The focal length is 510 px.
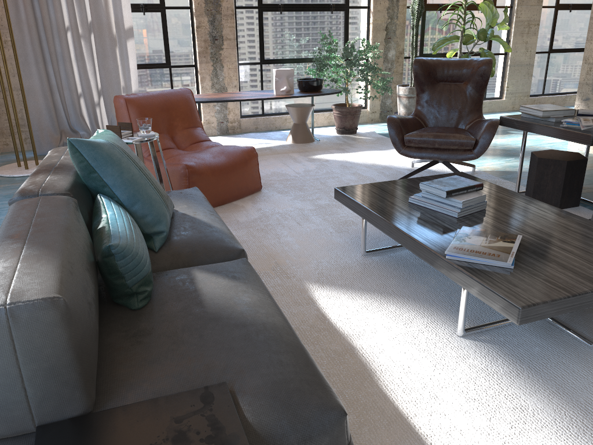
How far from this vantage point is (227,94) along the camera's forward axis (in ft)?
18.3

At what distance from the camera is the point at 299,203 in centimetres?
371

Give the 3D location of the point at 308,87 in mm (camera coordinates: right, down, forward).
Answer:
(130, -1473, 5618)

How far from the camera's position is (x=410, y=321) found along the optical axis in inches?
86.2

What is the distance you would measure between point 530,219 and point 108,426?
2084 mm

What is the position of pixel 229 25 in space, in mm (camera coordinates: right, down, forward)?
(-775, -2258, 5898)

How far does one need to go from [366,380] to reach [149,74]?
499cm

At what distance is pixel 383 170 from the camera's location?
15.0 feet

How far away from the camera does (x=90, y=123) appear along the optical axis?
18.2 feet

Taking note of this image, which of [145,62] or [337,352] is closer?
[337,352]

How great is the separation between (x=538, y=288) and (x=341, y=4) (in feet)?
17.7

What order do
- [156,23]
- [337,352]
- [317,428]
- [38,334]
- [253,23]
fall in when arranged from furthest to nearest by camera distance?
[253,23] → [156,23] → [337,352] → [317,428] → [38,334]

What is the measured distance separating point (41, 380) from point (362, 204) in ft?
6.24

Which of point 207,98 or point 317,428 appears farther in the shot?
point 207,98

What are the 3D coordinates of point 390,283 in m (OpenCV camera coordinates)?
(0.46, 0.30, 2.52)

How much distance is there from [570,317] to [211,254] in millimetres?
1552

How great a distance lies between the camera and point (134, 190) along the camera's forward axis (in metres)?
2.00

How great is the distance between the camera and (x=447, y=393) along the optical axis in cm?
177

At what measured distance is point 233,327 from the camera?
4.85ft

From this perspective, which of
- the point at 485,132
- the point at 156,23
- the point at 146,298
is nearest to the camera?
the point at 146,298

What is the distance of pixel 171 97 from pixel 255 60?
249 cm

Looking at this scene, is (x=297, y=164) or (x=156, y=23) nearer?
(x=297, y=164)

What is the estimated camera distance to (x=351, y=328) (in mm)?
2154
